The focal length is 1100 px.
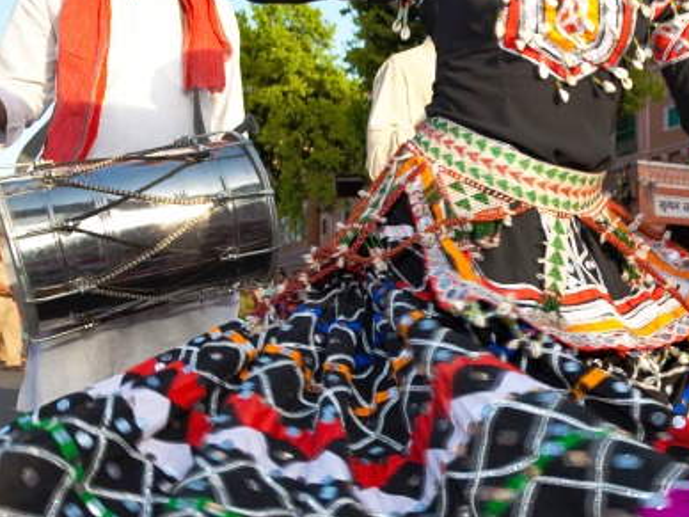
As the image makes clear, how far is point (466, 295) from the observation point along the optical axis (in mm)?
2024

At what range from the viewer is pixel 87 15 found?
3356mm

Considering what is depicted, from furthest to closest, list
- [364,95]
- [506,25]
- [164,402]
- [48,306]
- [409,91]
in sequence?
[364,95] > [409,91] > [48,306] > [506,25] > [164,402]

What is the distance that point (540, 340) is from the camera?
1.93 m

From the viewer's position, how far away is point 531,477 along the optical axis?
1.57 metres

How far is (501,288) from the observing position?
207cm

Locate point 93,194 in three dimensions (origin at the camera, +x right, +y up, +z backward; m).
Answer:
(-0.61, 0.15, -2.83)

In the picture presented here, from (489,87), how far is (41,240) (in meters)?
1.17

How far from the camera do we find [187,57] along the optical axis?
345 centimetres

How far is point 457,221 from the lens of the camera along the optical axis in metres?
2.17

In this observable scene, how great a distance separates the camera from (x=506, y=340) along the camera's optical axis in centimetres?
197

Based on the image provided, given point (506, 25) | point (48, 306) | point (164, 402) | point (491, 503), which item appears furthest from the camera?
point (48, 306)

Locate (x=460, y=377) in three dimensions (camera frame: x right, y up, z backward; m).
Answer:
(0.19, -0.19, -1.77)

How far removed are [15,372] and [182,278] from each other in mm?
14233

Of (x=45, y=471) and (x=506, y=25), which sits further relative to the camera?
(x=506, y=25)

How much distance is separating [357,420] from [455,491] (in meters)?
0.34

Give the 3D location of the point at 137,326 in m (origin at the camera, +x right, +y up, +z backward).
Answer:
(-0.59, -0.20, -3.27)

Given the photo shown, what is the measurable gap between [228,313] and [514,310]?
1538 millimetres

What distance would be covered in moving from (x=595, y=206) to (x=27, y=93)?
71.1 inches

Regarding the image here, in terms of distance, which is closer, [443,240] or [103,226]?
[443,240]

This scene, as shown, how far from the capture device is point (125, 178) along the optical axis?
2.88 meters

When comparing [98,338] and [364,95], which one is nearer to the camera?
[98,338]

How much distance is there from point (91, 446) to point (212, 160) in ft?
4.24
